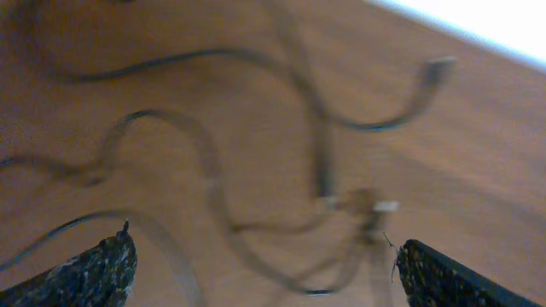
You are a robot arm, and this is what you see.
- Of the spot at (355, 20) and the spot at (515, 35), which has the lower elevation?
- The spot at (355, 20)
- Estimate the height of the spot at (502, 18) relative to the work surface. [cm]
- Approximately 3.6 centimetres
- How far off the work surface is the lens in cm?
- Approximately 23.9 centimetres
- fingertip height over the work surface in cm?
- Approximately 13.8 centimetres
